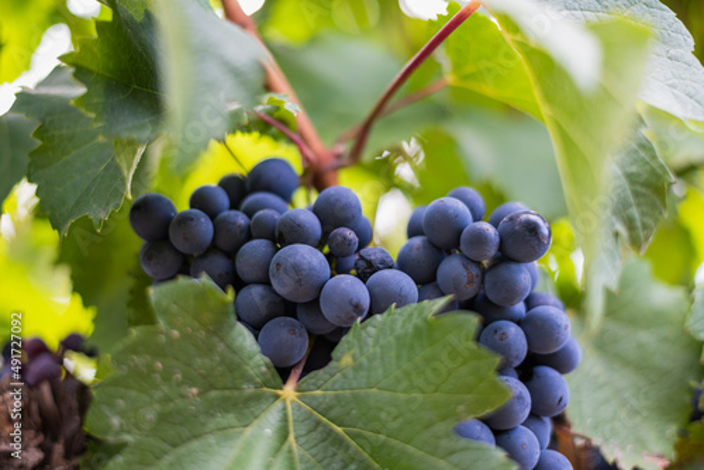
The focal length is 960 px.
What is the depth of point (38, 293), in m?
0.331
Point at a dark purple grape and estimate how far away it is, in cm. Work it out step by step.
Pixel: (524, 237)
Opposite edges: (499, 235), (551, 237)
Span in pixels = sqrt((551 - 499)^2 + (237 - 235)^2) = 52 px
Actual span: about 1.2 cm
Distance = focal length * actual span / span in pixels = 960 * 1.2 / 52 = 22.2 cm
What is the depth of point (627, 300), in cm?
29.5
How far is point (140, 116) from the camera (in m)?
0.219
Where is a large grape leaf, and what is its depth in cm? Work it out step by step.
Pixel: (73, 155)
Opposite edges: (44, 80), (100, 223)
Span in pixels = sqrt((100 - 44)^2 + (223 - 80)^2) = 154 px
Actual span: about 3.8 cm
Distance = focal length * actual span / span in pixels = 960 * 3.8 / 154 = 23.7 cm
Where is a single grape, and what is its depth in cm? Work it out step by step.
Pixel: (299, 272)
Opposite edges: (269, 276), (328, 269)
Span in pixels = sqrt((328 - 269)^2 + (276 - 269)^2) = 59 px
Actual span: about 1.3 cm
Distance = focal length * actual span / span in pixels = 960 * 1.3 / 59 = 21.2 cm
